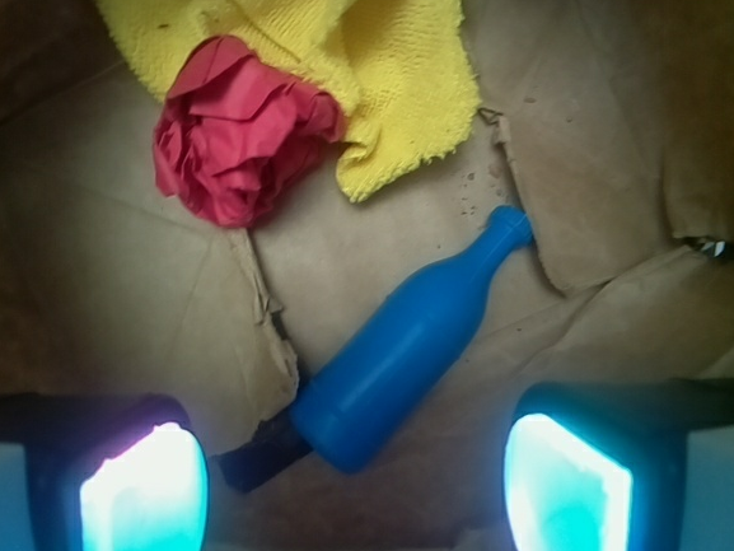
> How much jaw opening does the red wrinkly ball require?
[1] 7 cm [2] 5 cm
[2]
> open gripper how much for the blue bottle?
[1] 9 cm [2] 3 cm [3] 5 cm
[2]
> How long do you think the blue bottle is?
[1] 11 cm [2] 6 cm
[1]
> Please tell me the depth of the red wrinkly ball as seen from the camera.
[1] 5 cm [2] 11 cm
[2]
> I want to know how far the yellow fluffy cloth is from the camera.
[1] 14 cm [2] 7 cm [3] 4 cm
[1]
